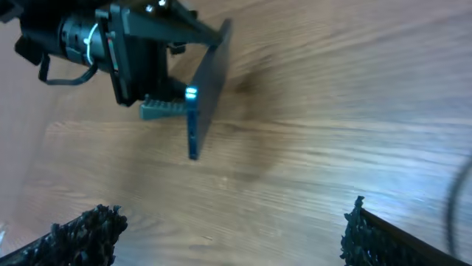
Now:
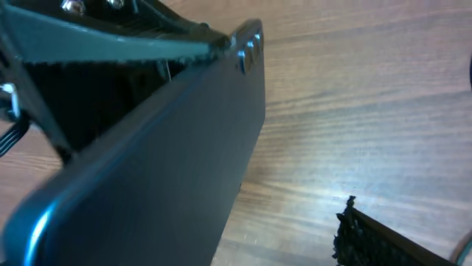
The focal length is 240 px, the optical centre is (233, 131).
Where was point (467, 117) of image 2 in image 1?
out of view
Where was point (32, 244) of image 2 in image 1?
moved
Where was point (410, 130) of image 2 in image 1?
[426, 55]
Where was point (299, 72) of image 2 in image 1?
[313, 17]
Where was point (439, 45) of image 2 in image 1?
out of view
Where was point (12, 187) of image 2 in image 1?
[82, 146]
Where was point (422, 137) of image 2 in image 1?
[439, 60]
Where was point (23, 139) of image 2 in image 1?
[88, 109]
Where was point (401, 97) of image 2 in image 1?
[419, 23]
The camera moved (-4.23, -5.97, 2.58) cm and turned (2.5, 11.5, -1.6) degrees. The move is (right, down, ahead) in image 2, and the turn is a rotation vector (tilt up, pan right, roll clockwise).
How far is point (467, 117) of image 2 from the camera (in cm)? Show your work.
Same point in image 1: out of view, so can't triangulate
Depth by eye ≈ 23.8 cm
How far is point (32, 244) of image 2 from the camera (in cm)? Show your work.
Same point in image 1: it moved, so can't triangulate
Depth by eye ≈ 3.4 cm
